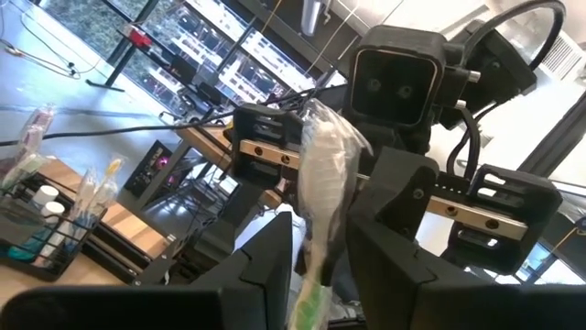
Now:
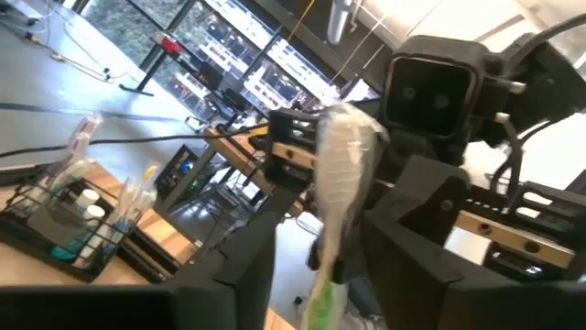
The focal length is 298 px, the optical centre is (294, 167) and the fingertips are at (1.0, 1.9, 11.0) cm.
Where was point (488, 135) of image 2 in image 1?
[444, 118]
